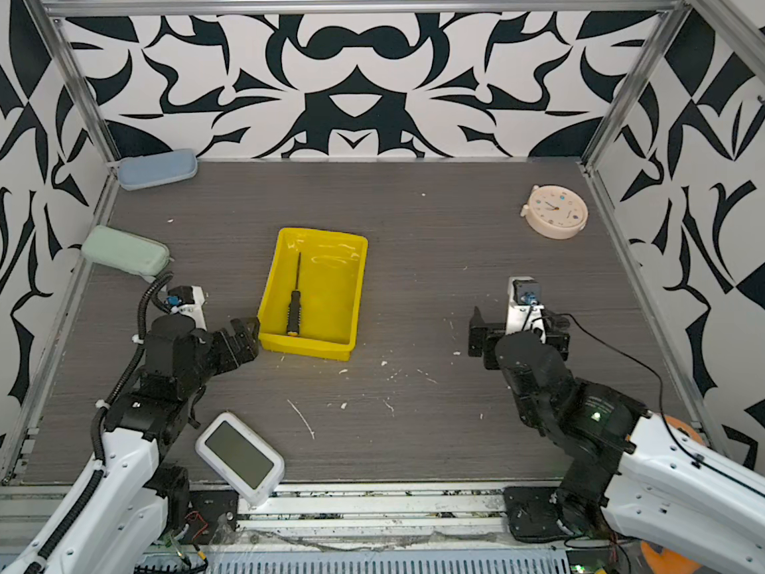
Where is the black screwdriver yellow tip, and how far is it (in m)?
(294, 312), 0.945 m
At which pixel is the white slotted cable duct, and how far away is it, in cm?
(287, 568), 71.3 cm
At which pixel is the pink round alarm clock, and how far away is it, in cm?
(555, 212), 110.1 cm
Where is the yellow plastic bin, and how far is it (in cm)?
(332, 273), 103.9 cm
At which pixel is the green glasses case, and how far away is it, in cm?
(131, 251), 103.9 cm
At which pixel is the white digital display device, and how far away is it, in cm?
(231, 446), 78.1 cm
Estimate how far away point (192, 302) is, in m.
0.766
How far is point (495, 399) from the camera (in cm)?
87.3
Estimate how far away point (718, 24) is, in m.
0.844
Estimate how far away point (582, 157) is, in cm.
127.4
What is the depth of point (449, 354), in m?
0.924
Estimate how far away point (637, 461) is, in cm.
52.2
